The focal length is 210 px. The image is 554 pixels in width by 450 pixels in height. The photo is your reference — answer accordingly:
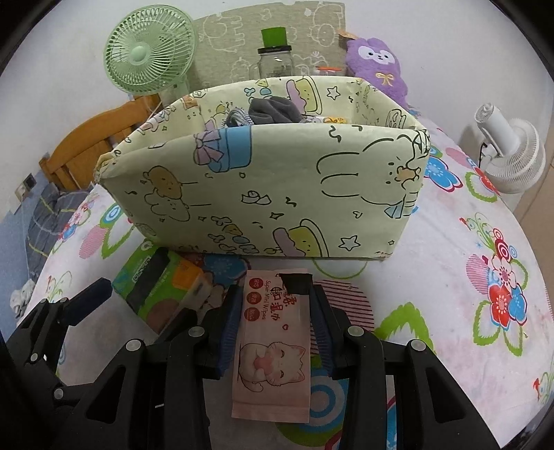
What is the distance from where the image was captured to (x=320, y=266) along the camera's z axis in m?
0.15

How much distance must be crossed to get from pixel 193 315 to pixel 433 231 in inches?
7.90

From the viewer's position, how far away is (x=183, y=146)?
0.08m

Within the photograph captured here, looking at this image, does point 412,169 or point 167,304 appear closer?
point 412,169

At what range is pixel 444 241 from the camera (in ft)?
0.47

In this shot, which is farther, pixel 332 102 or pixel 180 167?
pixel 332 102

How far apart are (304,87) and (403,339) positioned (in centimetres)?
22.8

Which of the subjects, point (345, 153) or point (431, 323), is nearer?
point (345, 153)

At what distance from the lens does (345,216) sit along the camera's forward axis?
107 mm

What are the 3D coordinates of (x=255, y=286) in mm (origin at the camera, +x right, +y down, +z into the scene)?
(-12, 30, 127)

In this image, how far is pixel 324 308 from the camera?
0.09 meters

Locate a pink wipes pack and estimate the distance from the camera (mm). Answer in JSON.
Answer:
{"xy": [274, 350], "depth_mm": 100}

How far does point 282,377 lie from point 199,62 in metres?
0.68

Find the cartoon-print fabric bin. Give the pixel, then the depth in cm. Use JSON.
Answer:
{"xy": [263, 194], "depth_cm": 10.0}

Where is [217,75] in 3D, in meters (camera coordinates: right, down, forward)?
(-0.161, -0.452, 0.452)

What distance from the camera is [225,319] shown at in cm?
8.6

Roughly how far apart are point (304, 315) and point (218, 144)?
95 millimetres

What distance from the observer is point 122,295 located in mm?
122

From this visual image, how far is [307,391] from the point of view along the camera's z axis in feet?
0.29
